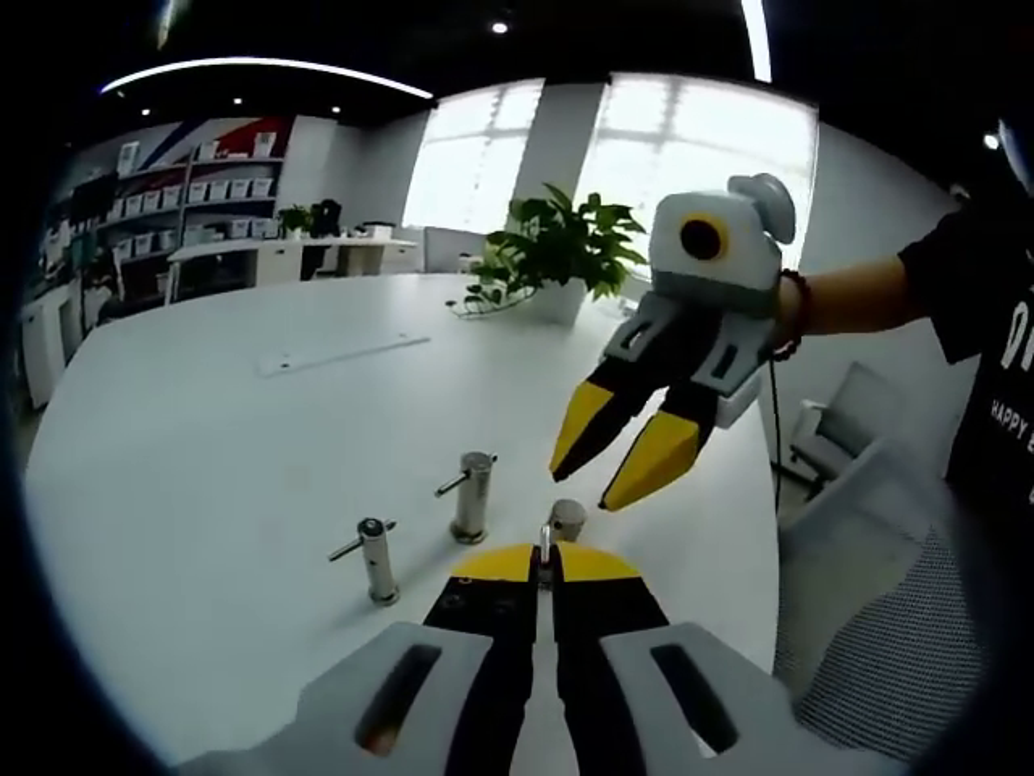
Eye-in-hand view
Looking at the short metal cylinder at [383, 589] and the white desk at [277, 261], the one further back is the white desk.
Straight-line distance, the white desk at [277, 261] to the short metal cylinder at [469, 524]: 290.5 centimeters.
